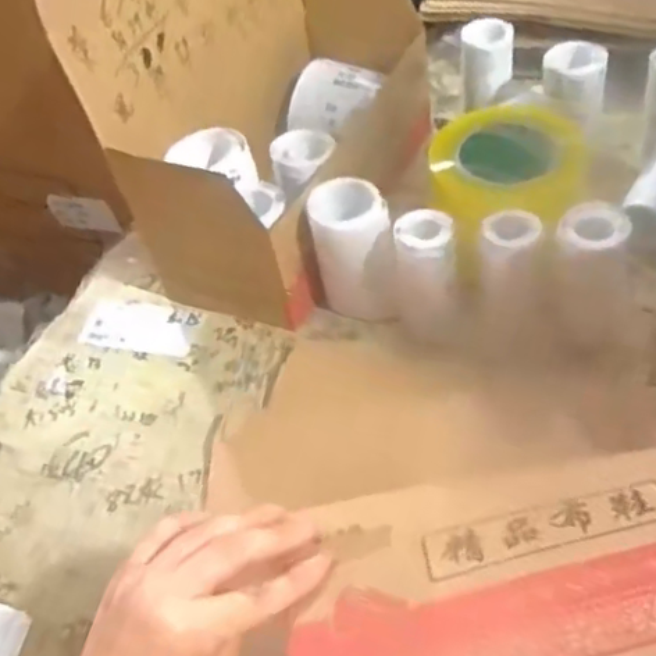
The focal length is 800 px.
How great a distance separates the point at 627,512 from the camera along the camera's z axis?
0.360 metres

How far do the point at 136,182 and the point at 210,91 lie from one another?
0.125 meters

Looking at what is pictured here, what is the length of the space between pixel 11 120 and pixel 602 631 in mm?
1394

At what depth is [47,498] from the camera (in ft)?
1.948

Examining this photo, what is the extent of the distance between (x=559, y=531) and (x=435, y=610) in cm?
7.0

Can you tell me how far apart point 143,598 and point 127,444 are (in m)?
0.258

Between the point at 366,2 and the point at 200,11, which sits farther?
the point at 366,2

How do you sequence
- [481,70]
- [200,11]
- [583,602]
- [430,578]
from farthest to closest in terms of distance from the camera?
[481,70]
[200,11]
[430,578]
[583,602]

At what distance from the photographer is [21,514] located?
0.584 metres

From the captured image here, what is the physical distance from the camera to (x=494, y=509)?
1.280ft

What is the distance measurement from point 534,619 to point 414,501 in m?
0.107

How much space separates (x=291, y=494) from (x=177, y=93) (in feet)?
1.124

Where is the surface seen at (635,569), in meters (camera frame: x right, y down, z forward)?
(0.134, 0.105, 0.328)

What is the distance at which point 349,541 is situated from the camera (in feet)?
1.334

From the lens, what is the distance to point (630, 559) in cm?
33.3

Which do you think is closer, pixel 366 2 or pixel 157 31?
pixel 157 31

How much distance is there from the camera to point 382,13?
0.773 meters

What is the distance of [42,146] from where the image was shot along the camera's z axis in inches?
58.27

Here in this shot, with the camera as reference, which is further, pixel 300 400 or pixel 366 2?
pixel 366 2

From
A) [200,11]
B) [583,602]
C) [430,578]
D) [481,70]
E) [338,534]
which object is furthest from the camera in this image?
[481,70]

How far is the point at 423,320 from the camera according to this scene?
2.058 ft

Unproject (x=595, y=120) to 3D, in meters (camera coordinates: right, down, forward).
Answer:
(0.243, -0.185, 0.721)

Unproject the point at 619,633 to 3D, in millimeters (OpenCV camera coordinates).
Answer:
(118, 124, 305)
